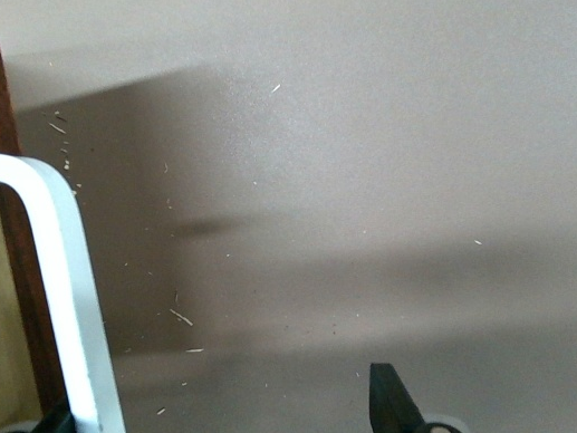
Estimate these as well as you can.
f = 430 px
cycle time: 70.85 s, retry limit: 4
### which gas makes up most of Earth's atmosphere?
nitrogen

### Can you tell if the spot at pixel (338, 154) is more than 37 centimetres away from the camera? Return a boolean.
false

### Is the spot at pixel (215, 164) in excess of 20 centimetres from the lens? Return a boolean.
true

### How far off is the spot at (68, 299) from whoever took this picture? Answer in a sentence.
The camera is separated from the spot at (68, 299) by 11.1 centimetres.

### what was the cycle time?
70.85 s

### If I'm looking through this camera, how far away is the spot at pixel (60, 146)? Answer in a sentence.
The distance between the camera and the spot at pixel (60, 146) comes out to 26.9 centimetres.

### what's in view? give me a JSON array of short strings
["grey surface", "small pale shavings or crumbs", "curved white piece", "dark brown edge", "black gripper parts"]

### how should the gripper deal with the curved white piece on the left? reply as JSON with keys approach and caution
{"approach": "close gently across its narrow width", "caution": "check whether it's fixed in place before pulling"}

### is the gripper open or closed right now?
looks open

